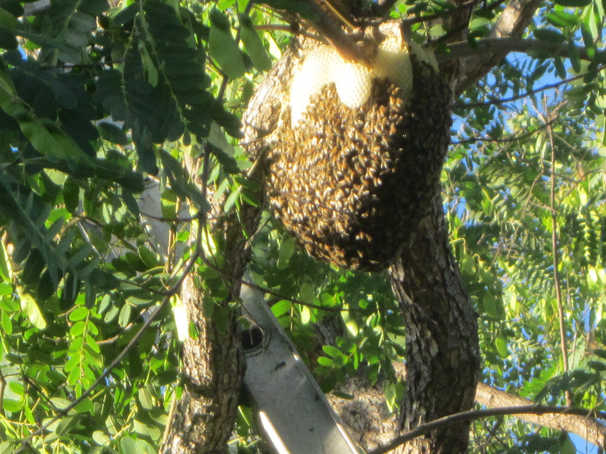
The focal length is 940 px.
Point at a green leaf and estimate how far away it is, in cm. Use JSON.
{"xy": [254, 45], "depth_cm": 93.3}
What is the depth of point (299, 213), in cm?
108.2
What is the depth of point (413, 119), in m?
1.015
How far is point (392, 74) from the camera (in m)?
1.014
